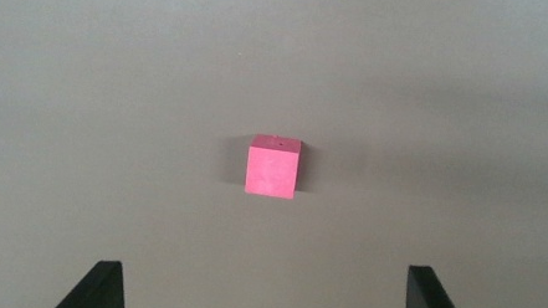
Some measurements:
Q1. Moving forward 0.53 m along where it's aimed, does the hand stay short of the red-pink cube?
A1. no

